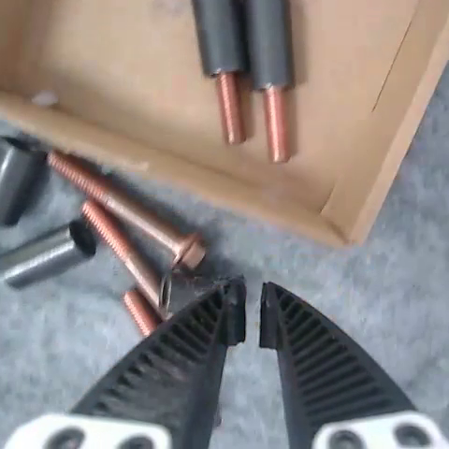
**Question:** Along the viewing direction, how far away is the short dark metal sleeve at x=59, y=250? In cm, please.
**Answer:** Around 17.4 centimetres.

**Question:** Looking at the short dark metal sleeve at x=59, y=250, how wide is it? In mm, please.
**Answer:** Roughly 17 millimetres.

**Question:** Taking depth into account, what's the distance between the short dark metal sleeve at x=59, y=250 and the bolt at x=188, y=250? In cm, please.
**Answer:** Roughly 5.2 centimetres in a straight line.

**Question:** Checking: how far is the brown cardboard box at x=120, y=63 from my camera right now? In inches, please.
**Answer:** Maybe 6.8 inches.

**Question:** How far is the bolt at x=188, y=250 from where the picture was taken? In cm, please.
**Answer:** Roughly 17.8 centimetres from the viewpoint.

